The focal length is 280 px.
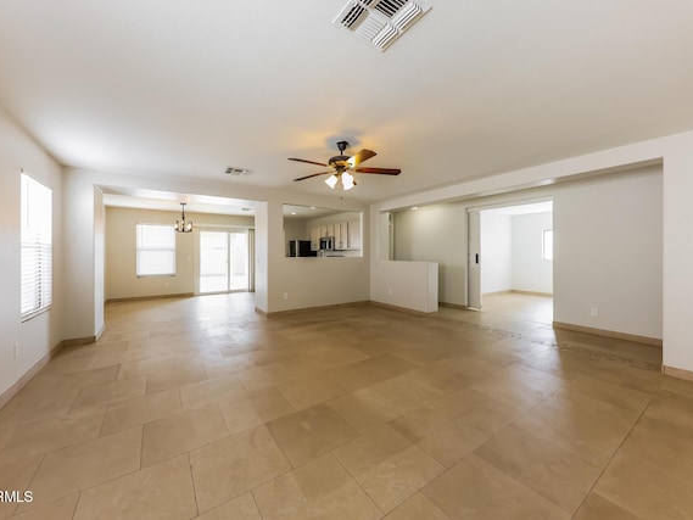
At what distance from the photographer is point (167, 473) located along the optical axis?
1.62m

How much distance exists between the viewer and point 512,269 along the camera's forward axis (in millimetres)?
9527

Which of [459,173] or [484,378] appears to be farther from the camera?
[459,173]

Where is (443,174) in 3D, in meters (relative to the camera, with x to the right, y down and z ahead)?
(1.58, -1.40, 4.61)

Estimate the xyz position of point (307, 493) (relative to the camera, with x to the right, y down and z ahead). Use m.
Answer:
(-0.22, 1.29, 1.52)

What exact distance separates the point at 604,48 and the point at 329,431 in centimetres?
318

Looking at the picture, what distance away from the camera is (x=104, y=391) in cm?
258

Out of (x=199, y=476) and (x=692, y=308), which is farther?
(x=692, y=308)

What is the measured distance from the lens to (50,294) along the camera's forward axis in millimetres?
3418

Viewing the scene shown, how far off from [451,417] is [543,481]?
70 cm

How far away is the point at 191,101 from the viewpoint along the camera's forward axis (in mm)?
2317

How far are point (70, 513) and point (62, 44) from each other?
2.66m

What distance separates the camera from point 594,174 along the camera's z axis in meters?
3.91

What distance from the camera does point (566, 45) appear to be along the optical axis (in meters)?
1.80

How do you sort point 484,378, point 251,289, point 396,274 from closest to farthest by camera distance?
point 484,378 < point 396,274 < point 251,289

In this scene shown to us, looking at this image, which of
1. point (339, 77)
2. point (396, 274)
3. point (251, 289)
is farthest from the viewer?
point (251, 289)

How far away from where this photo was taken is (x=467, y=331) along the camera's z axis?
187 inches

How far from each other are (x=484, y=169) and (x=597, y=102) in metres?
1.87

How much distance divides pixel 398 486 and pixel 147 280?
8.62m

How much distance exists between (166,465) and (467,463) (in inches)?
74.4

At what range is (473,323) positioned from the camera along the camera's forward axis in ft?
17.5

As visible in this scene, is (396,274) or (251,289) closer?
(396,274)

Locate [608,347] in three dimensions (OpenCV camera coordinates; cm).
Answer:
(361, 121, 398)
